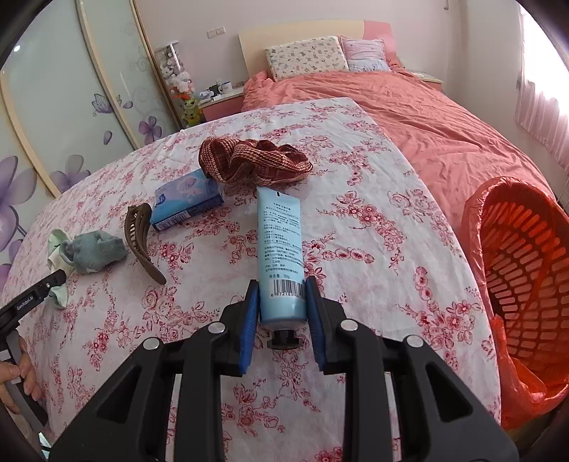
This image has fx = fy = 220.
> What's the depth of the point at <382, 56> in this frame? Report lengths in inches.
Approximately 55 inches.
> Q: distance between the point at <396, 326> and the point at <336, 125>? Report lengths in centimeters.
Approximately 25 centimeters.
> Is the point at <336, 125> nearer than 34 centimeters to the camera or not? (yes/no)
Yes.
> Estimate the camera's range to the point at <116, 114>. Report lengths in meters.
Approximately 1.07 meters.
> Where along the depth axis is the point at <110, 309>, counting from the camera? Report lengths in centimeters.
Approximately 14 centimeters.
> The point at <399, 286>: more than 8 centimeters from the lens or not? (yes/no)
Yes.
